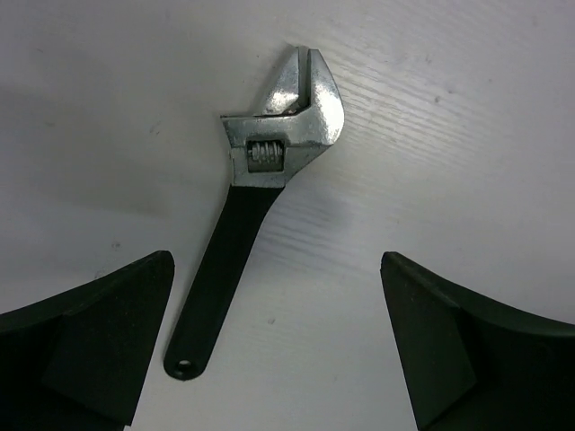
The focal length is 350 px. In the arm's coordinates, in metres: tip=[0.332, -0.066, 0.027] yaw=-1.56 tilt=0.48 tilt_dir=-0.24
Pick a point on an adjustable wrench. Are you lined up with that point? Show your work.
Adjustable wrench: at (296, 123)
Going straight down, the gripper lands at: (271, 231)
Gap right in the picture ≈ 0.011 m
Gap up in the picture ≈ 0.054 m
Picture right, in the arm's axes = (cos(yaw), sin(yaw)) = (cos(-1.56), sin(-1.56)) = (0.011, -1.000)
Picture up, in the arm's axes = (-sin(yaw), cos(yaw)) = (1.000, 0.011)
Move = gap right · picture right + gap up · picture up = 0.011 · (0.011, -1.000) + 0.054 · (1.000, 0.011) = (0.054, -0.010) m
Goal = tip + move = (0.332, -0.066) + (0.054, -0.010) = (0.386, -0.076) m
Distance to move = √(0.054² + (-0.010)²) = 0.055 m
Lined up (within 0.02 m)? 0.055 ≥ 0.02, so no
